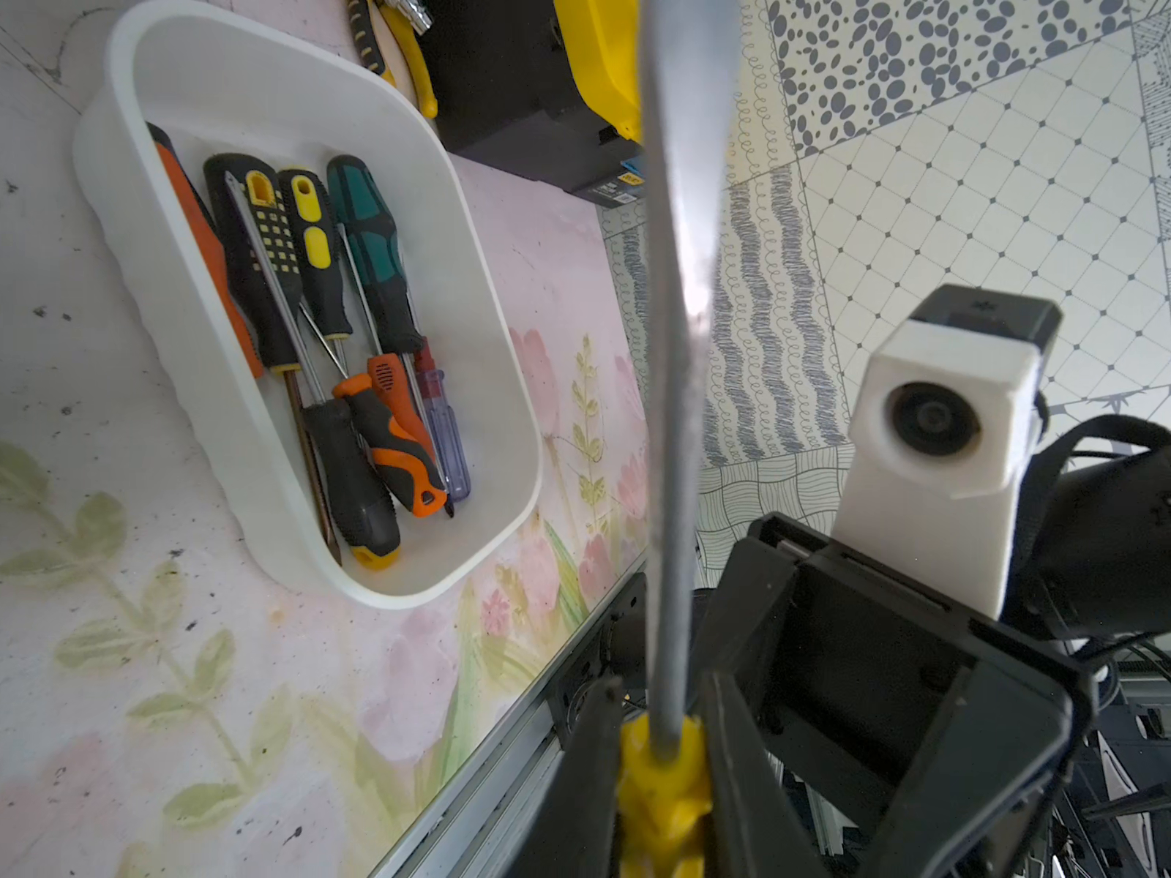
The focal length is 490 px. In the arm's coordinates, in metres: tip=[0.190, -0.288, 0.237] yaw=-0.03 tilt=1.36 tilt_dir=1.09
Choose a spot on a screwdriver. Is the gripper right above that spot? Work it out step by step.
Screwdriver: pixel (358, 498)
Going straight down, the gripper lands at: (101, 746)
Error right in the image ~ 0.042 m
Error up in the image ~ 0.105 m
Image right, in the arm's axes = (cos(yaw), sin(yaw)) = (cos(-0.03), sin(-0.03)) = (1.000, -0.030)
Image up, in the arm's axes = (-sin(yaw), cos(yaw)) = (0.030, 1.000)
Move = error right * image right + error up * image up = 0.042 * (1.000, -0.030) + 0.105 * (0.030, 1.000) = (0.045, 0.104) m
Target = tip + move = (0.190, -0.288) + (0.045, 0.104) = (0.235, -0.184) m
Distance to move = sqrt(0.045**2 + 0.104**2) = 0.113 m
Lined up (within 0.02 m)? 0.113 >= 0.02, so no
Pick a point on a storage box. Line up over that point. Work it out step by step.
Storage box: pixel (208, 74)
Going straight down, the gripper lands at: (101, 746)
Error right in the image ~ -0.099 m, after correcting for the viewing angle (in raw pixels, the point is right of the landing spot)
Error up in the image ~ 0.226 m
Image right, in the arm's axes = (cos(yaw), sin(yaw)) = (cos(-0.03), sin(-0.03)) = (1.000, -0.030)
Image up, in the arm's axes = (-sin(yaw), cos(yaw)) = (0.030, 1.000)
Move = error right * image right + error up * image up = -0.099 * (1.000, -0.030) + 0.226 * (0.030, 1.000) = (-0.092, 0.229) m
Target = tip + move = (0.190, -0.288) + (-0.092, 0.229) = (0.098, -0.059) m
Distance to move = sqrt((-0.092)**2 + 0.229**2) = 0.247 m
Lined up already (within 0.02 m)? 0.247 >= 0.02, so no
